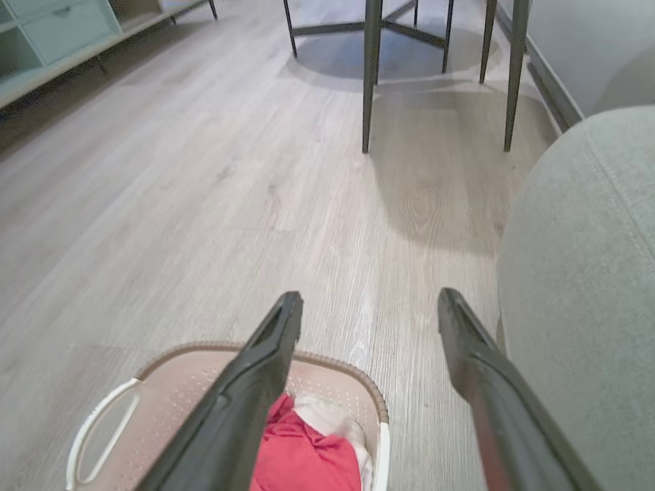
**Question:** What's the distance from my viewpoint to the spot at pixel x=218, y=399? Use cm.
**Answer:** Around 7.4 cm.

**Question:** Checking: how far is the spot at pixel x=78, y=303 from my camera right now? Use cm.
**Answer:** The depth is 70.6 cm.

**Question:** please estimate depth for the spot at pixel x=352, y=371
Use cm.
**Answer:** It's roughly 37.3 cm from the lens.

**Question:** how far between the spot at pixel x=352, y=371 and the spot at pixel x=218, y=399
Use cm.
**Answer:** Looks like 32.1 cm.

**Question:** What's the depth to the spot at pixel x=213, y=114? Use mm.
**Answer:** It's roughly 1226 mm from the lens.

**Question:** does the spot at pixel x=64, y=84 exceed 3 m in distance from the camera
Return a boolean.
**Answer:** false

